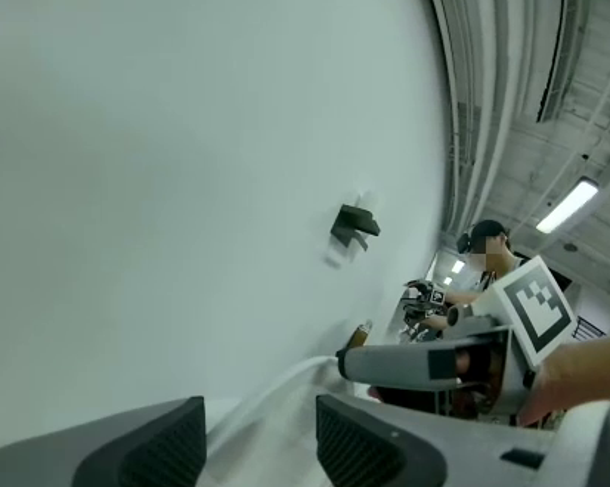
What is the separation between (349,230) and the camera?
0.73 meters

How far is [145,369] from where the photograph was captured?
12.43 inches

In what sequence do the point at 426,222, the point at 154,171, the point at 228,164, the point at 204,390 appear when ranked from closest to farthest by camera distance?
the point at 154,171 → the point at 228,164 → the point at 204,390 → the point at 426,222

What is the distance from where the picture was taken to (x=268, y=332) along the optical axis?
61.8 cm

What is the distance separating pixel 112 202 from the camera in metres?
0.23

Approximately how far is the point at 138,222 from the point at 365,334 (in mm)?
1422

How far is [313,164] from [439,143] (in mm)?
1648

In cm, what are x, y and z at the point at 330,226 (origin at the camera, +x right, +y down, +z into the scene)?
(7.7, -5.3, 69.8)

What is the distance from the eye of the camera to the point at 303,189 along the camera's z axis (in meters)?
0.55

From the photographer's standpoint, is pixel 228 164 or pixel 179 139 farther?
pixel 228 164

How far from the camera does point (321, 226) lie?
658 mm

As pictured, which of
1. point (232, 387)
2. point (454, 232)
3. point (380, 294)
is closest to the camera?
point (232, 387)

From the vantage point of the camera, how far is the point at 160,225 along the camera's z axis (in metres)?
0.30

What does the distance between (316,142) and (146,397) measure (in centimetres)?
70.4

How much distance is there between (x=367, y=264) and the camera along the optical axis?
110.7cm

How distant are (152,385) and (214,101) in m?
0.55

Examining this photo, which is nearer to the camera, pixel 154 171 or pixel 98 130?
pixel 98 130

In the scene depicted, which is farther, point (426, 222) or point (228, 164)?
point (426, 222)

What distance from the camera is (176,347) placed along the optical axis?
368 millimetres

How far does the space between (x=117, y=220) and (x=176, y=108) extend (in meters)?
0.18

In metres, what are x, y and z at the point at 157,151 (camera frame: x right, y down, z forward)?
(-0.199, -0.139, 0.268)

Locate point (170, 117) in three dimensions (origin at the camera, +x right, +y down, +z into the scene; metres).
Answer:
(-0.179, -0.188, 0.269)

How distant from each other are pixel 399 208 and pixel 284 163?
94.9cm
